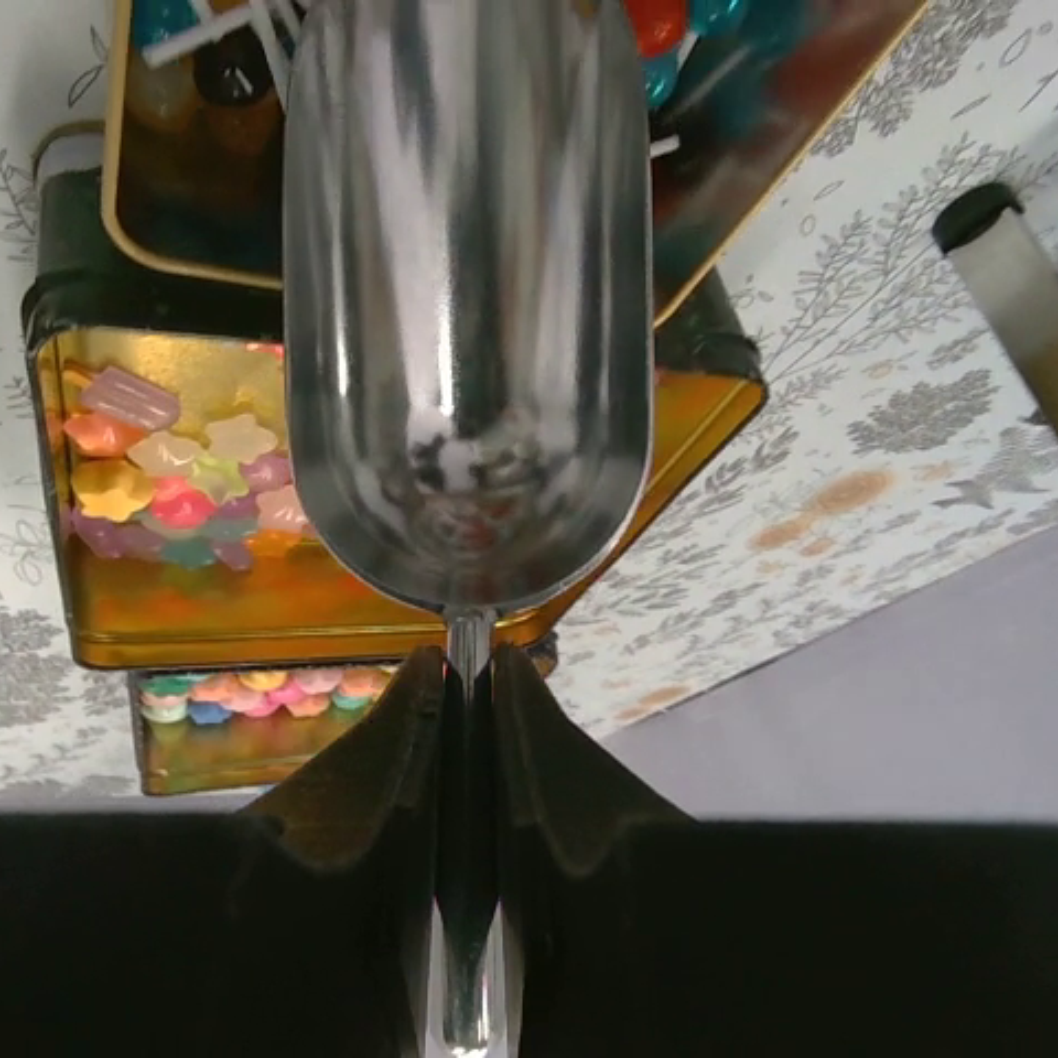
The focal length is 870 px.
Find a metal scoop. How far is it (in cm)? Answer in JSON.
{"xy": [466, 159], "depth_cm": 12.9}
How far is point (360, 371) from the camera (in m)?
0.137
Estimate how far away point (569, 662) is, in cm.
54.7
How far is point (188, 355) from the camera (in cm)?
23.5
